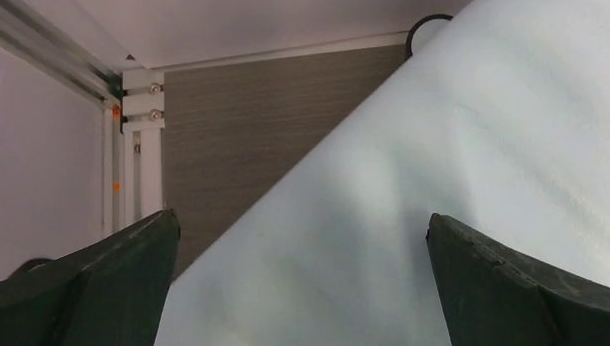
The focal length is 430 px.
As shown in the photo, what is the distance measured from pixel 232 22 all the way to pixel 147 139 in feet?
0.491

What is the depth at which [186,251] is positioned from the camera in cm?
40.4

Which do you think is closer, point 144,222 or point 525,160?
point 144,222

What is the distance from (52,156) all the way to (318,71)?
0.250 meters

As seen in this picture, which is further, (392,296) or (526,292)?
(392,296)

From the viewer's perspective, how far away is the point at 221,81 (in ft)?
1.412

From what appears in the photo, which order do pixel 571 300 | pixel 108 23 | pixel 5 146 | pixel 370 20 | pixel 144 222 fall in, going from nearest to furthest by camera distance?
pixel 571 300 → pixel 144 222 → pixel 5 146 → pixel 108 23 → pixel 370 20

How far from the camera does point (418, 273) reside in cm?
14.8

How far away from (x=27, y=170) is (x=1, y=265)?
7.4 centimetres

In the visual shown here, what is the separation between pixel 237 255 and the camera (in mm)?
158

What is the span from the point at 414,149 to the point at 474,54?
47 mm

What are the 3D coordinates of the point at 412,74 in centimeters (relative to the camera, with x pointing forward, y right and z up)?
(17.4, 4.4, 4.0)

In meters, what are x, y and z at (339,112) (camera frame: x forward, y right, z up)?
(0.409, 0.034, 0.057)

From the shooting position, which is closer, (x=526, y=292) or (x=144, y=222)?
(x=526, y=292)

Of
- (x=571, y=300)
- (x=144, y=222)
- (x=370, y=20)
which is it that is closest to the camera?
(x=571, y=300)

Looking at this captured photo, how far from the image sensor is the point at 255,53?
435mm

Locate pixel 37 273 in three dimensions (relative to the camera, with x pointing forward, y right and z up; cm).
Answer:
(9.1, -5.6, -2.1)

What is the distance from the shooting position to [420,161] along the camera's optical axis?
0.514 feet

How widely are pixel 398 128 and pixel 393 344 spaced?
0.251 feet

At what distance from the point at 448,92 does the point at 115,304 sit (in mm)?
133

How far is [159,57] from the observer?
427mm

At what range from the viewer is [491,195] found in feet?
0.492

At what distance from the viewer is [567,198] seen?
146 millimetres
